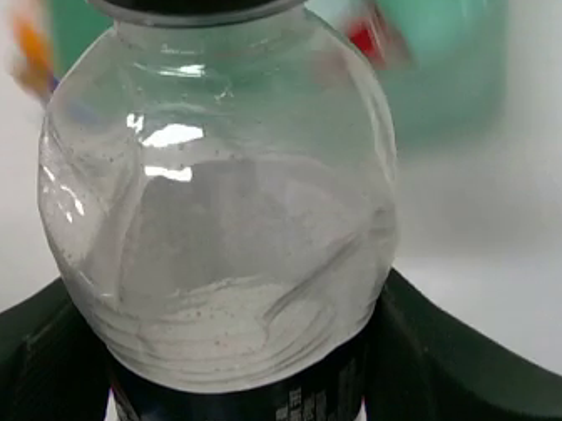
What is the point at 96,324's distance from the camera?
0.321 ft

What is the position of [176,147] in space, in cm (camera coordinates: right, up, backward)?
(-1.3, 0.8, -8.4)

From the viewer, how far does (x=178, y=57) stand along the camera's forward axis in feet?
0.27

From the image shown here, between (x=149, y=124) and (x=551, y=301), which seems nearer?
(x=149, y=124)

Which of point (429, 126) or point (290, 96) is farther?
point (429, 126)

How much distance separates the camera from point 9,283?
60.1cm

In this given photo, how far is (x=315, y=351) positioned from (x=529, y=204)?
0.38m

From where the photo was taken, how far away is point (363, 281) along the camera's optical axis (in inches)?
3.92

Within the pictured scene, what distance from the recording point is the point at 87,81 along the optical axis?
0.09 metres

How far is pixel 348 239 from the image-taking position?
9.3 cm

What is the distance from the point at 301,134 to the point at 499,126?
0.39 m

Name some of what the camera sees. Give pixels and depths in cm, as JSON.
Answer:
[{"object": "dark-label bottle", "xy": [214, 228], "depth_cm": 8.5}]

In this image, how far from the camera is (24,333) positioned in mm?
94

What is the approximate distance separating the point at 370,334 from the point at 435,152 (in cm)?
36.3

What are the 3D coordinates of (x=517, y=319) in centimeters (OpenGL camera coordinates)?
(15.9, -7.4, -44.7)

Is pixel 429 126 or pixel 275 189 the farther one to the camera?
pixel 429 126

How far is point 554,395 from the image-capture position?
7.0cm
